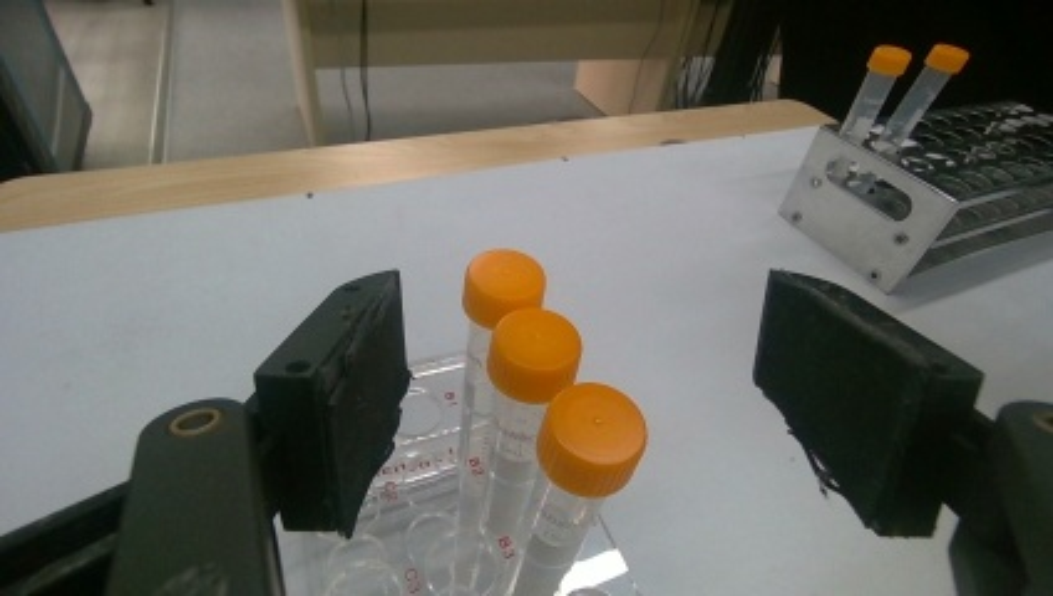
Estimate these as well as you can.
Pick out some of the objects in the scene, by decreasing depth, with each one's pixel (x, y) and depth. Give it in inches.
- orange-capped test tube: [944, 60], 13.6 in
- metal test tube rack: [969, 180], 13.0 in
- orange-capped test tube: [887, 63], 12.9 in
- clear plastic tube rack: [408, 512], 7.8 in

